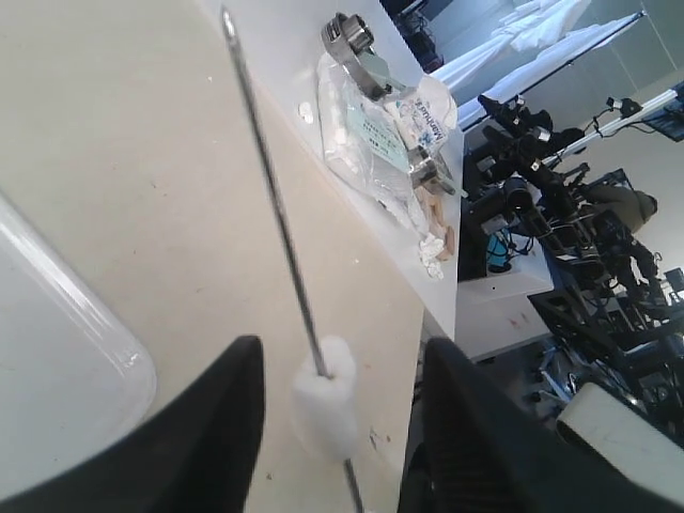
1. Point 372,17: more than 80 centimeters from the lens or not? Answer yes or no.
Yes.
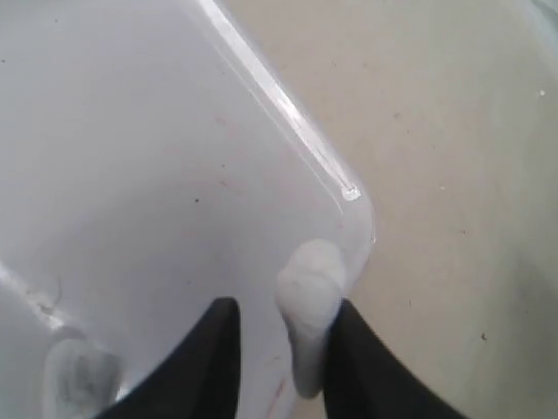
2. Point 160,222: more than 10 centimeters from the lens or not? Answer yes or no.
Yes.
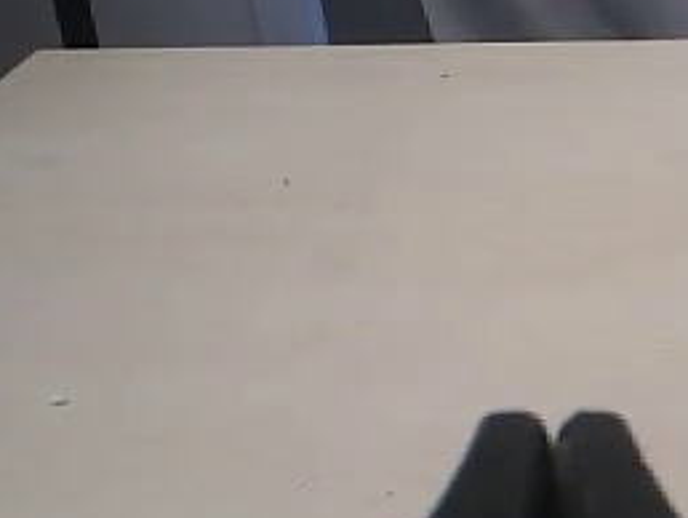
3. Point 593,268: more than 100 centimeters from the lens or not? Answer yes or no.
No.
